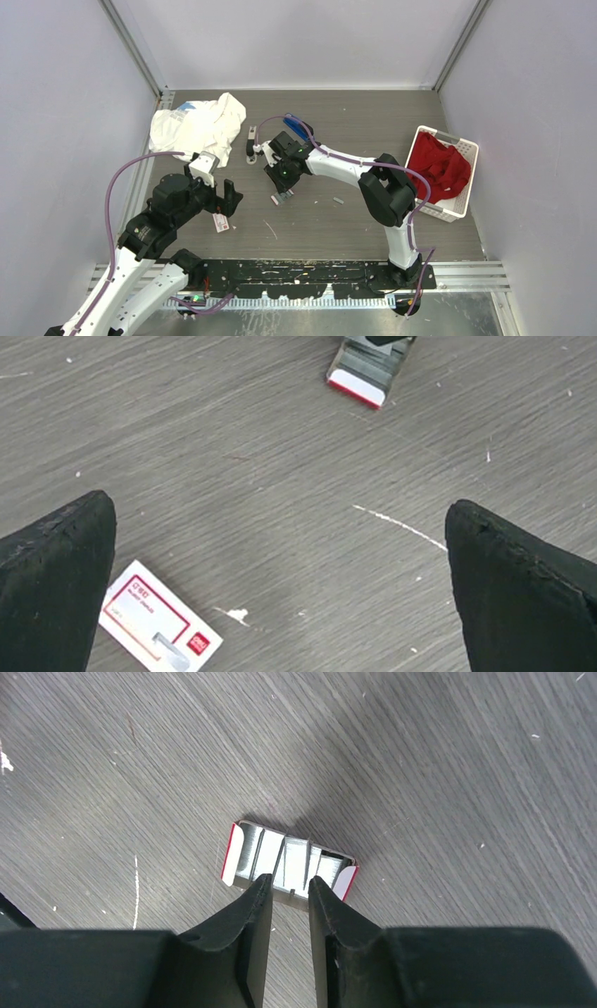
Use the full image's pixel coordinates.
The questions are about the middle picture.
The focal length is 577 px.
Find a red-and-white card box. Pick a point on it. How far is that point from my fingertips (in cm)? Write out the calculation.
Where the fingertips would meet: at (276, 507), depth ≈ 14.9 cm
Red-and-white card box: at (159, 626), depth ≈ 32.0 cm
Ahead = object depth - fingertip depth = 32.0 - 14.9 = 17.1 cm
Right of the fingertips ≈ -6.8 cm
Down from the fingertips ≈ 8.7 cm
Straight-line distance = √(ahead² + right² + down²) = √(17.1² + (-6.8)² + 8.7²) = 20.4 cm
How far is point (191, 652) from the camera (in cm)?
32.0
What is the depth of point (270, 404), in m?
0.37
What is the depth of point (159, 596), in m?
0.32
